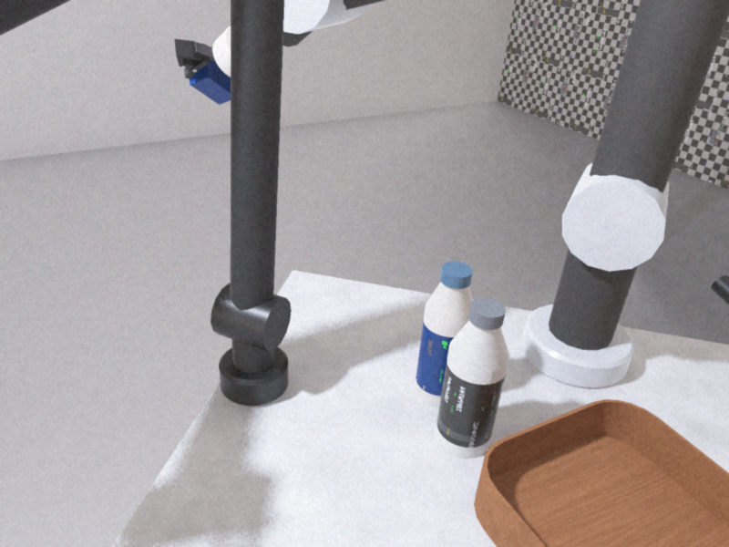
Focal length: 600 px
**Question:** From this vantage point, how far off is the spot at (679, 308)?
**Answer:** 2181 millimeters

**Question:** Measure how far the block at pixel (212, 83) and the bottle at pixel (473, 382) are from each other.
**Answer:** 493 millimeters

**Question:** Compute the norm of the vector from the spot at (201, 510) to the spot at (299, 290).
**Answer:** 353 millimeters

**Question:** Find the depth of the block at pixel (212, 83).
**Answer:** 751 millimeters

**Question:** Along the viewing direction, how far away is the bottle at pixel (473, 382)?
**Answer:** 525 millimeters

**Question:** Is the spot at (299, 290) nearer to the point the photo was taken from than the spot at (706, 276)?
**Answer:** Yes

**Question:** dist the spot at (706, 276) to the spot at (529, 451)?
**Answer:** 2207 millimeters

